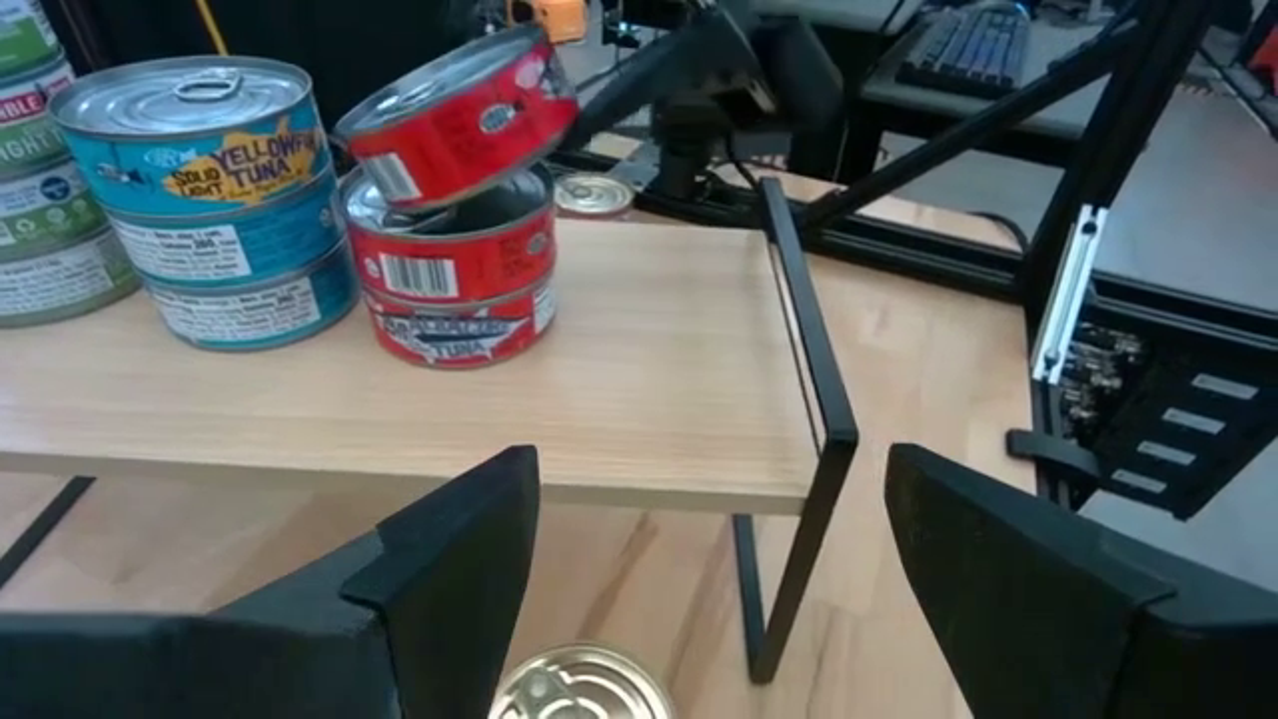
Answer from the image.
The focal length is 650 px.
Compute the real length of the top red tin located at x=458, y=116.
(A) 7 in
(B) 3 in
Answer: B
I'd like the distance from the camera to the top red tin located at x=458, y=116.
(A) 12 in
(B) 8 in
Answer: B
